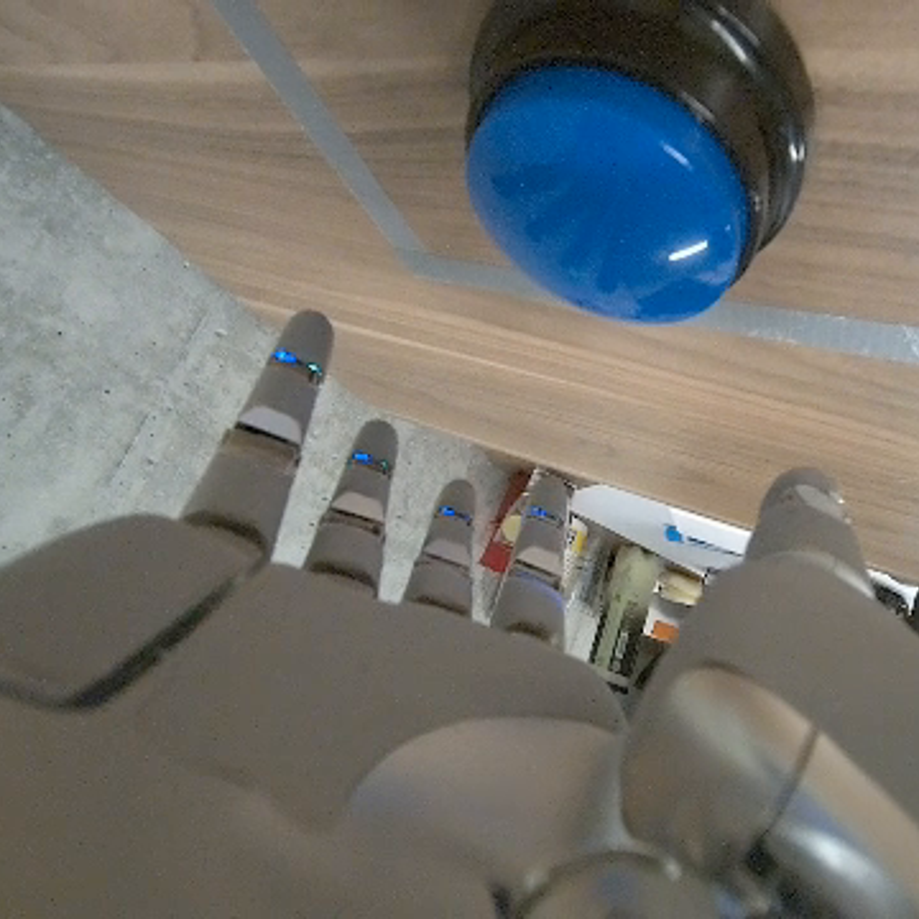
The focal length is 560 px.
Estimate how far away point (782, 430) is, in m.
0.264
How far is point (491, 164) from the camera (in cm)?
13.4
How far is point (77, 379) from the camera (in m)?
0.351
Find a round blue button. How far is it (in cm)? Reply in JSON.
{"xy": [603, 187], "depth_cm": 12.5}
